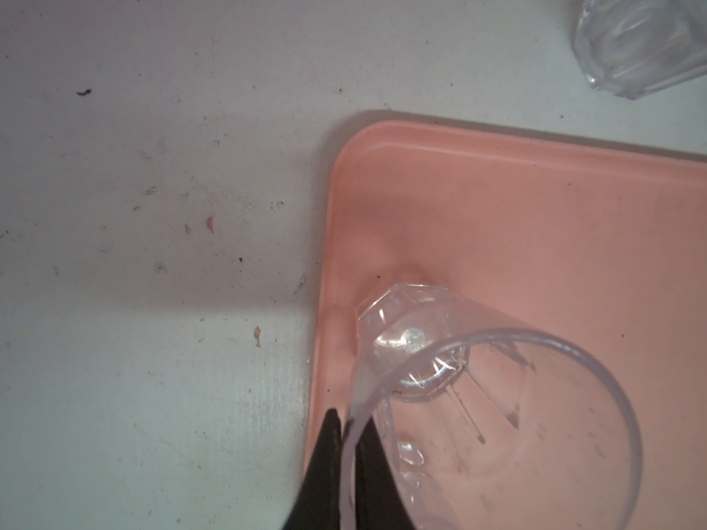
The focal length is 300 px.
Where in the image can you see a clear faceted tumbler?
(415,339)

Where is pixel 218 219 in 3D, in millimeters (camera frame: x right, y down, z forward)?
(-74, -24, 161)

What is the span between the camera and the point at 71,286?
156 millimetres

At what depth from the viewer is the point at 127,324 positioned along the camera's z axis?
0.525 ft

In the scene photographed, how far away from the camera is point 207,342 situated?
16.5 cm

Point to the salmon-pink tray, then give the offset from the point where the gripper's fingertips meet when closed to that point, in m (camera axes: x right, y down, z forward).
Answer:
(562, 220), offset (0.126, -0.074, 0.082)

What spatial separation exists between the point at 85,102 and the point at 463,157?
0.671 ft

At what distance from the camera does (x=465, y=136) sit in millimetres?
163

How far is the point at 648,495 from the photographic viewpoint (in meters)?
0.196

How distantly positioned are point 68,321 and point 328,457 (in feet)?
0.563

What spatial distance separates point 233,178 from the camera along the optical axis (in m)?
0.160

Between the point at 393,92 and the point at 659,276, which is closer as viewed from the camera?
the point at 393,92

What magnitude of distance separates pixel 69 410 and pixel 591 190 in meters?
0.318

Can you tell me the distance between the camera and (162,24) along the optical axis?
151 mm

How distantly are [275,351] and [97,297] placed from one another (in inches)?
3.92

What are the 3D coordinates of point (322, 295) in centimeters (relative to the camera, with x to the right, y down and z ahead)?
(-1.7, 1.5, 16.2)

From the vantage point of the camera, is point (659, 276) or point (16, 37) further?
point (659, 276)

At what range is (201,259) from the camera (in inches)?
6.35
